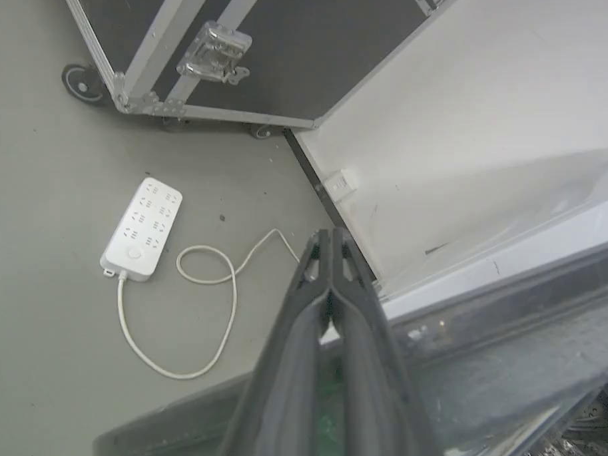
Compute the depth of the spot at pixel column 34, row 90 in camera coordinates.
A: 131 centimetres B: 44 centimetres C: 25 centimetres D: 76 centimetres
D
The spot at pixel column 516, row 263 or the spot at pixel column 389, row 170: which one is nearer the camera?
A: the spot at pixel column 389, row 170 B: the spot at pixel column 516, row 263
B
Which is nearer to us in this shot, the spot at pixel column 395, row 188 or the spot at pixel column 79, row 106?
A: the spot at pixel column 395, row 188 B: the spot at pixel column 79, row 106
B
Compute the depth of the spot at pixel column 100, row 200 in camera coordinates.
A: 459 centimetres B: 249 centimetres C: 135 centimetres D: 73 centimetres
D
